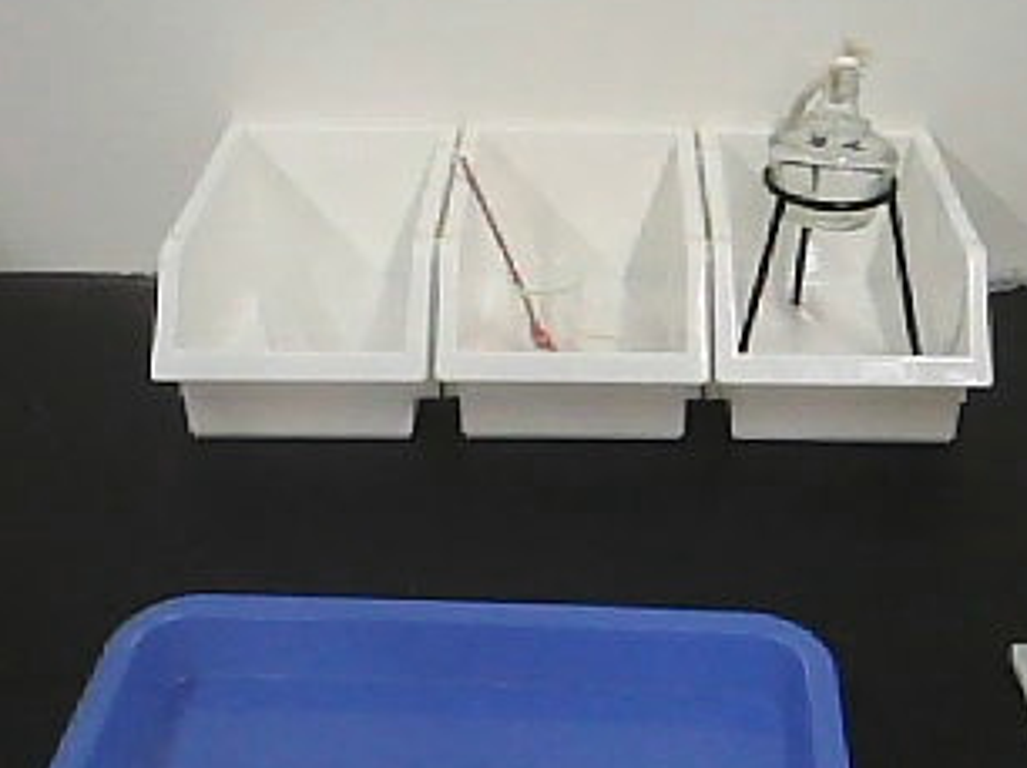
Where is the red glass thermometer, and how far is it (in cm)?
(535, 323), 104.6 cm
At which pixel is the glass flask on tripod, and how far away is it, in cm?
(834, 166), 100.5 cm
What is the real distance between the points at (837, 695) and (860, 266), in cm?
44.5
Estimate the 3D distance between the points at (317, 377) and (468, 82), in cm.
25.9
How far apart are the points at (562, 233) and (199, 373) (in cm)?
29.4
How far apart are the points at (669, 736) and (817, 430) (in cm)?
25.3
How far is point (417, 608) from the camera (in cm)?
77.7
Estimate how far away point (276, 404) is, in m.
0.946
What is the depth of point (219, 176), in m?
1.081
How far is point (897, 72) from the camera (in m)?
1.083
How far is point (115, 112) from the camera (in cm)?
110.4
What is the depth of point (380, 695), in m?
0.770
